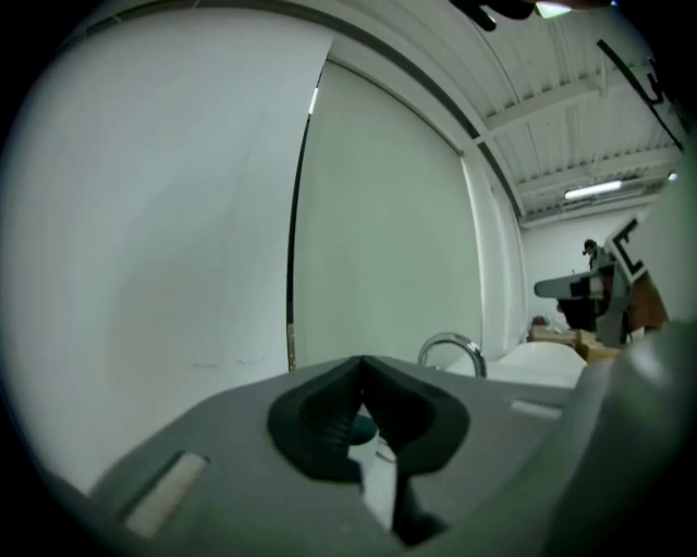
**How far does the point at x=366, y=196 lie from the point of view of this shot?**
56.3 cm.

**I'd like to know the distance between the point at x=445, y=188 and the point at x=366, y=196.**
It comes to 79.4 cm.

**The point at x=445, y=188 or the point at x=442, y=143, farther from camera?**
Looks like the point at x=442, y=143.

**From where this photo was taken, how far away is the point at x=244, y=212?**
Roughly 23.4 cm from the viewpoint.

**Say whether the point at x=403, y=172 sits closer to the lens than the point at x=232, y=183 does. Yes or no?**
no

